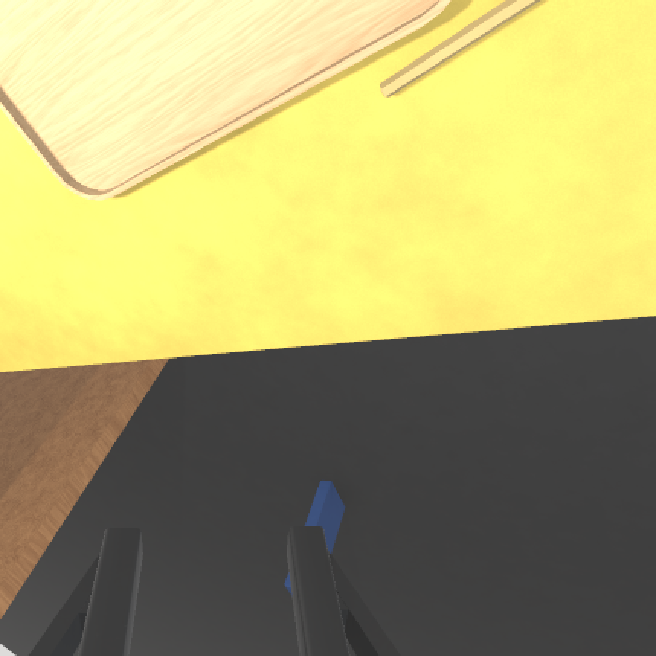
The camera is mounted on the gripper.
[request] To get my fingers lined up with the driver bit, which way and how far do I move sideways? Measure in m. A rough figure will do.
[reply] 0.10 meters to the right.
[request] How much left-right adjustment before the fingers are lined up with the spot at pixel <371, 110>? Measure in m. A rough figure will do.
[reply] 0.08 meters to the right.
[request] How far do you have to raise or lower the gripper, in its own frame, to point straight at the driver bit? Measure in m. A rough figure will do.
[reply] 0.07 meters up.
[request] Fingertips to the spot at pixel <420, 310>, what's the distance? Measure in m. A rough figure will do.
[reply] 0.30 meters.
